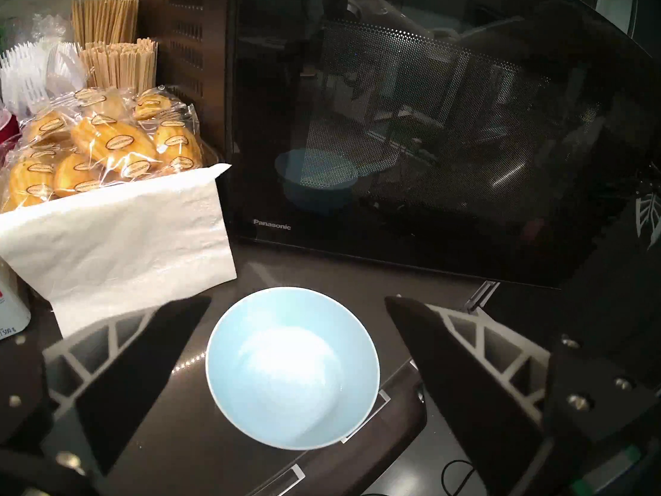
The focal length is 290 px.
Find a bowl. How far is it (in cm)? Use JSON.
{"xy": [292, 368], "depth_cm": 23.0}
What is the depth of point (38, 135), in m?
0.23
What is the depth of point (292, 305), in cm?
24.0
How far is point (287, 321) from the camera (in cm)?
24.6
